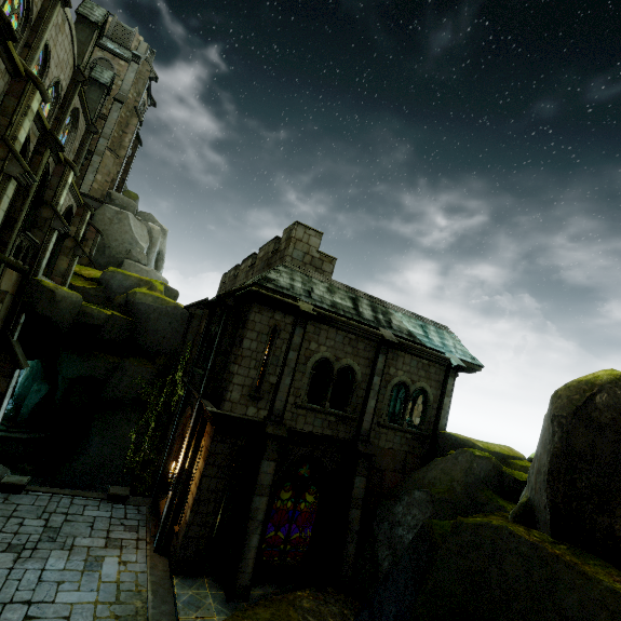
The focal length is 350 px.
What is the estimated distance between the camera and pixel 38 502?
12.8 m

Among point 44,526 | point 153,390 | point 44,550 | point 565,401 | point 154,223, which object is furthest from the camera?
point 154,223

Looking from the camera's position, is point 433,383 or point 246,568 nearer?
point 246,568

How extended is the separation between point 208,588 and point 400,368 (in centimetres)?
1018

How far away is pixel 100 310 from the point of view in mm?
19323

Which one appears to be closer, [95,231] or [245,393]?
[245,393]

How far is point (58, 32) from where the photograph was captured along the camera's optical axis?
18658 millimetres

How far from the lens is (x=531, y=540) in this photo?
19.1 ft

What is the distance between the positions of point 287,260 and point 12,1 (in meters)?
16.0

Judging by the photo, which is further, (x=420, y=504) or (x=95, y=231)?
(x=95, y=231)

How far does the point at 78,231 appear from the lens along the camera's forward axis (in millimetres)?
21378

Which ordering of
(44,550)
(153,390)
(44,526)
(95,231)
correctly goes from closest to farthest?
(44,550) < (44,526) < (153,390) < (95,231)

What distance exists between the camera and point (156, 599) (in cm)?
958

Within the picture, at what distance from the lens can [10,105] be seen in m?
10.6

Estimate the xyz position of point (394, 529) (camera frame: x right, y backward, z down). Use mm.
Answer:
(2901, -11791, 7617)

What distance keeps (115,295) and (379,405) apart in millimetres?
19518

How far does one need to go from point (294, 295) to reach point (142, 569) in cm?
1044

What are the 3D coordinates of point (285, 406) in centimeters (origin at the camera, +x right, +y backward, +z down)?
(-90, -1207, 343)

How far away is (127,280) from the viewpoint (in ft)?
78.4

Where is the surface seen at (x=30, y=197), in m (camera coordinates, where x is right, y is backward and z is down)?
(-11.15, -13.50, -4.48)

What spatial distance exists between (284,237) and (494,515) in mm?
12008

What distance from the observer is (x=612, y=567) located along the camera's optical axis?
5.38 meters

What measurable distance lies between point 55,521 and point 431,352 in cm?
1589
